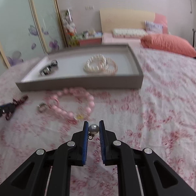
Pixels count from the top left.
Between the grey pearl located at x=93, y=129 and pixel x=120, y=146, the lens is nearest to pixel x=120, y=146.
Depth-wise, of pixel x=78, y=41 and pixel x=55, y=139, the nearer is pixel x=55, y=139.
Looking through the camera, pixel x=127, y=23 is about 1.568 meters away.
Between pixel x=141, y=77 and pixel x=159, y=164, the more distant from the lens is pixel x=141, y=77.
The depth of pixel x=121, y=57 is 0.291 meters.
